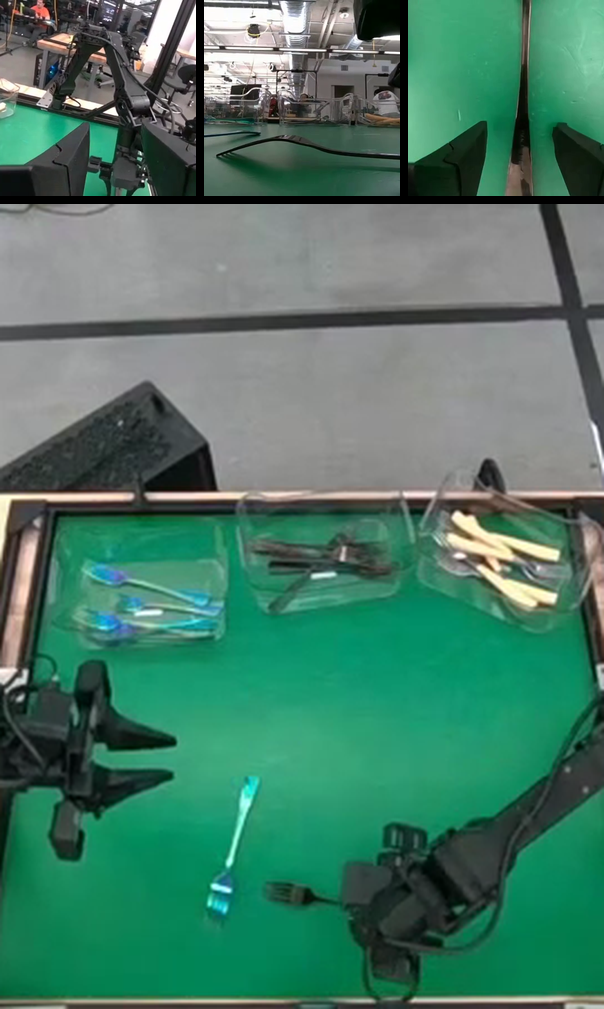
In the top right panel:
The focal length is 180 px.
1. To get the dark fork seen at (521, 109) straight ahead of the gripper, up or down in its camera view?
up
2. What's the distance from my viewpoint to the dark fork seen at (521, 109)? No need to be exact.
approximately 11 centimetres
